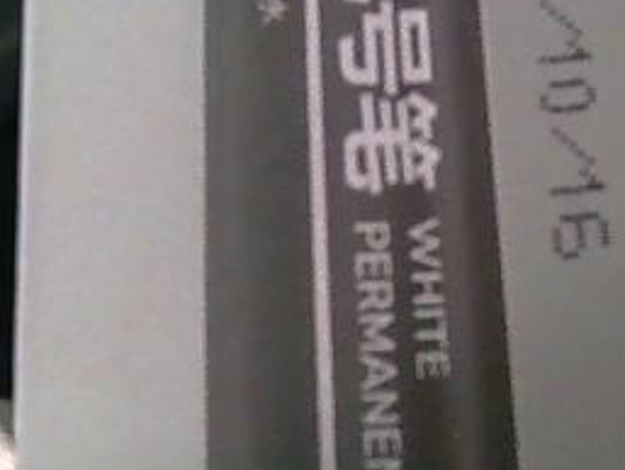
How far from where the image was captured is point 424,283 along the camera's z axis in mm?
56

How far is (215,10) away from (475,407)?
0.094ft

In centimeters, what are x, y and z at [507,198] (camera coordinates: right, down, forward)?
(1.2, -0.2, 5.6)

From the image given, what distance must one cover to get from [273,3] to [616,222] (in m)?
0.025

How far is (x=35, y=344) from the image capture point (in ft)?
0.186

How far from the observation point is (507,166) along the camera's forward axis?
0.056 meters

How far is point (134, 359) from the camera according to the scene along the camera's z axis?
2.22 inches

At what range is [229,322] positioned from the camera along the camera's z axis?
0.185 feet

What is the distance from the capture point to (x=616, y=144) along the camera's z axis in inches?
2.19

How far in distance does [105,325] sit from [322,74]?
0.020m

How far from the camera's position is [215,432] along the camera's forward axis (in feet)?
0.182

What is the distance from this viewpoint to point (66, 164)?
2.30 inches

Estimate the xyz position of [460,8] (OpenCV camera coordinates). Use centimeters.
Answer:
(0.9, -1.4, 5.8)

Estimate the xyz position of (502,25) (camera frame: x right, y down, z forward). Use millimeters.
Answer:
(12, -13, 58)

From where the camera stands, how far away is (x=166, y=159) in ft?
0.191
